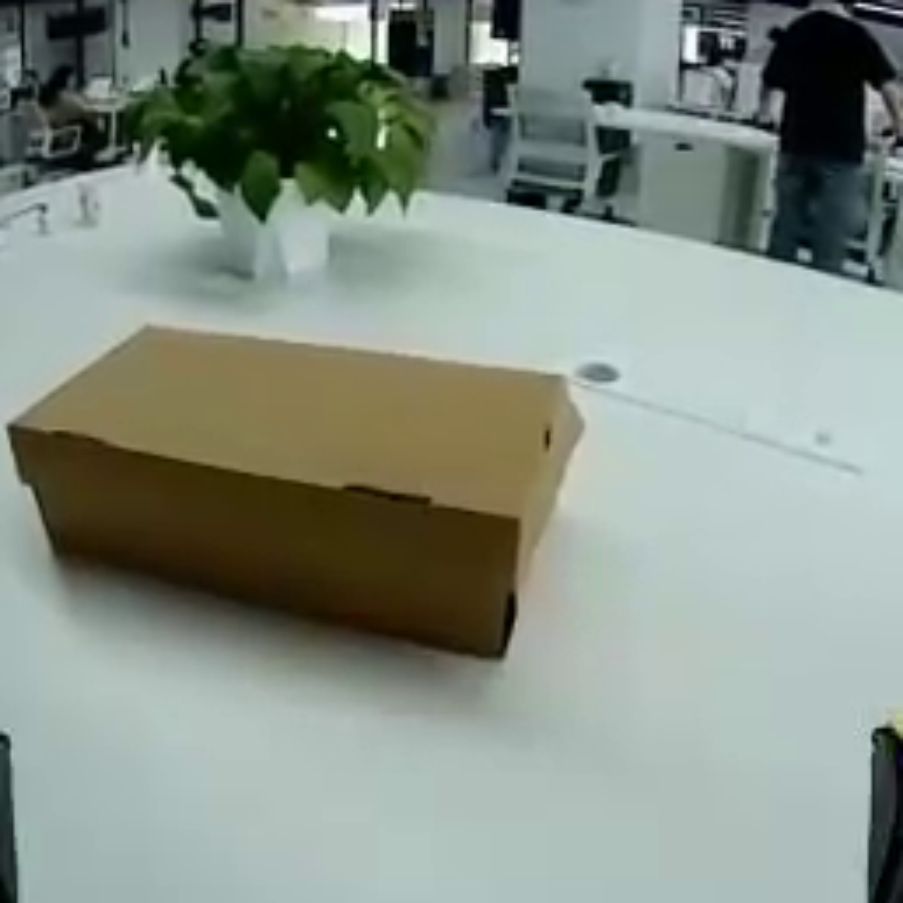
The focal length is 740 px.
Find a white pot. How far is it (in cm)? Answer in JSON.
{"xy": [281, 246], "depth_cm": 88.2}
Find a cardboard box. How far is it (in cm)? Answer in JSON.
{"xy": [351, 484], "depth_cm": 33.4}
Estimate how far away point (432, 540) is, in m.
0.332
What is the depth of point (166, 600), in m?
0.389
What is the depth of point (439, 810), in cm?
27.9
